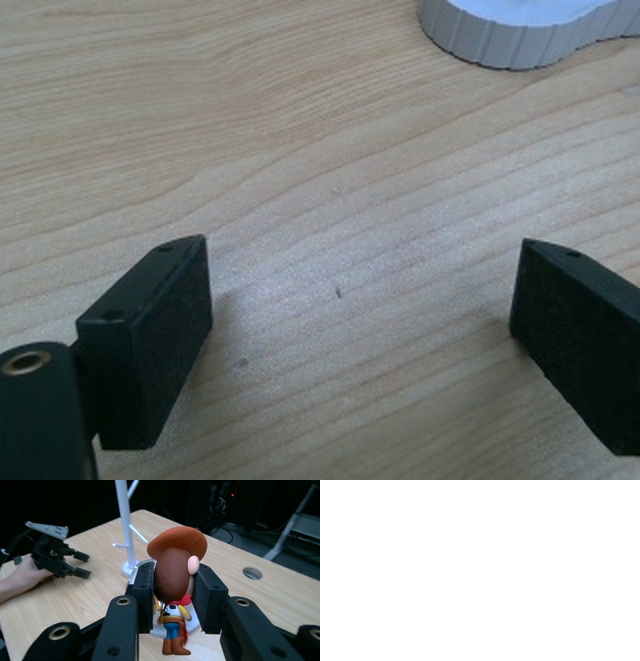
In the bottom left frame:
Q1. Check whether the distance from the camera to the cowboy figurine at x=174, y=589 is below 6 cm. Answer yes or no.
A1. No.

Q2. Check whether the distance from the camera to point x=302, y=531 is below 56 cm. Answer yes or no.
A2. No.

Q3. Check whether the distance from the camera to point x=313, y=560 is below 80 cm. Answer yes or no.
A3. No.

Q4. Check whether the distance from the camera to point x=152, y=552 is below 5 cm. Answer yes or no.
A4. No.

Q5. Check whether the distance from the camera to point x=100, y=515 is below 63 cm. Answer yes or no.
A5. No.

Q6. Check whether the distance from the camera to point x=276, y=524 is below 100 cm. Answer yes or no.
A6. No.

